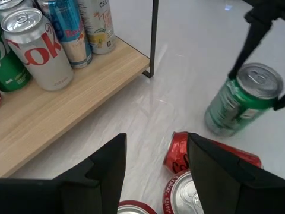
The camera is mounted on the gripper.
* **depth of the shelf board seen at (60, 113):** 12.2 in
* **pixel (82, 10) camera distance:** 11.7 in
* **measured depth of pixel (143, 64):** 14.4 in
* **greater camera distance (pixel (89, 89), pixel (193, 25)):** pixel (193, 25)
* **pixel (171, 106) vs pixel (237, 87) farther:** pixel (171, 106)
